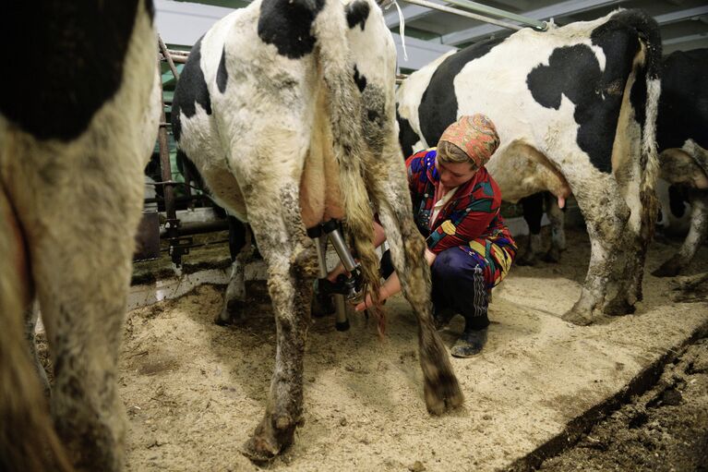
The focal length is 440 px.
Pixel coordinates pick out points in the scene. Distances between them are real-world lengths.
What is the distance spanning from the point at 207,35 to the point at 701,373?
3188 mm

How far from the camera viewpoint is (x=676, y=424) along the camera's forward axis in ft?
6.42

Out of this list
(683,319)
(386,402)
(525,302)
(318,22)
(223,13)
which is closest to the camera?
(318,22)

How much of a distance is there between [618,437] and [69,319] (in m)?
2.10

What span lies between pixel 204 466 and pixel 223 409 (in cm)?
39

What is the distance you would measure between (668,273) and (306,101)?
3.96 m

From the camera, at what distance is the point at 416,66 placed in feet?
20.1

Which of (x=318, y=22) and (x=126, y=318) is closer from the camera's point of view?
(x=318, y=22)

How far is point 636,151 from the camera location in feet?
10.7

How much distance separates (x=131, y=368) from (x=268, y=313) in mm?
986

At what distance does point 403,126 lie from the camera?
4.18 m

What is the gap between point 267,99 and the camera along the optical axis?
1777mm

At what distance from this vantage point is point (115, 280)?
880 mm

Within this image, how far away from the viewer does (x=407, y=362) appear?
2.46 m

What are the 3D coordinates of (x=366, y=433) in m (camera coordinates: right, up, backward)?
(0.05, -0.82, -1.82)

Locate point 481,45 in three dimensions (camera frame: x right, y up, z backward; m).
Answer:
(1.03, 1.54, -3.55)

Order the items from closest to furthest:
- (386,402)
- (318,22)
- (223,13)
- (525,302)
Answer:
1. (318,22)
2. (386,402)
3. (525,302)
4. (223,13)

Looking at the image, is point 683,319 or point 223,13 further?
point 223,13

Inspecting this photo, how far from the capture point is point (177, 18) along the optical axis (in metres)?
4.10

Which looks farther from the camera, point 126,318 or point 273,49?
point 126,318

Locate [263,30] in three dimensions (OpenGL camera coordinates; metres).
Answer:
(-0.36, 0.82, -1.75)

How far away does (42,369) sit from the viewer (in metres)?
1.94

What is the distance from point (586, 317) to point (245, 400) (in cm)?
230
